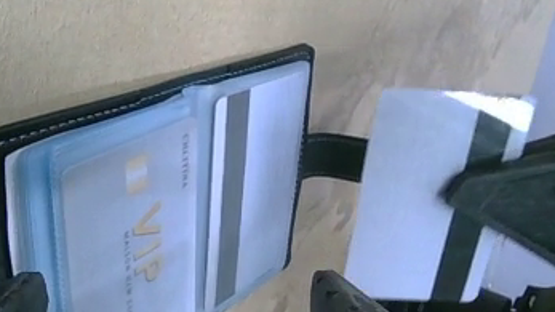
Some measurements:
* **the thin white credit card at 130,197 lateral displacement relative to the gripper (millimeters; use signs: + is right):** -15
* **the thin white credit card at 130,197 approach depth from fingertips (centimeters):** 3
